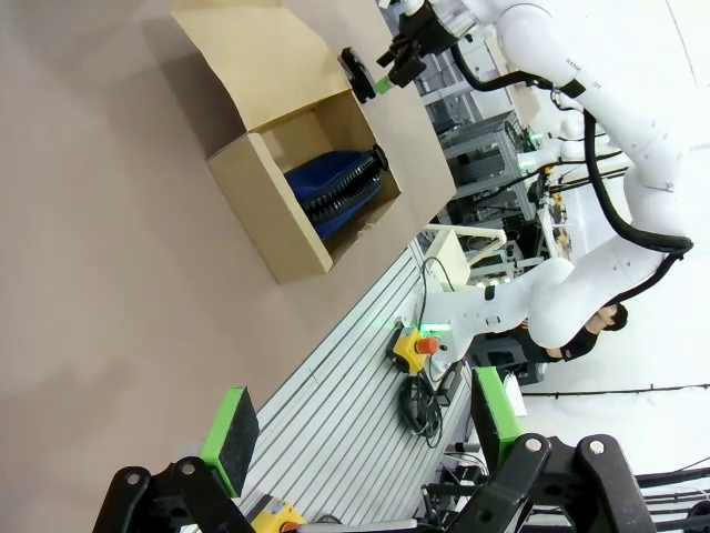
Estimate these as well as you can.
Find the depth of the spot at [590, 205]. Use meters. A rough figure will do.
2.43 m

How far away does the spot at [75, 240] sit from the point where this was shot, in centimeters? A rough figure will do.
31 cm

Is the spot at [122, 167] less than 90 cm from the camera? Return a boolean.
true

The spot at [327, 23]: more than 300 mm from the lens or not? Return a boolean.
true

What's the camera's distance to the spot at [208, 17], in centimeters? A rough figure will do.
38 cm

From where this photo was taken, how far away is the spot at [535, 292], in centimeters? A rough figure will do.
84 cm

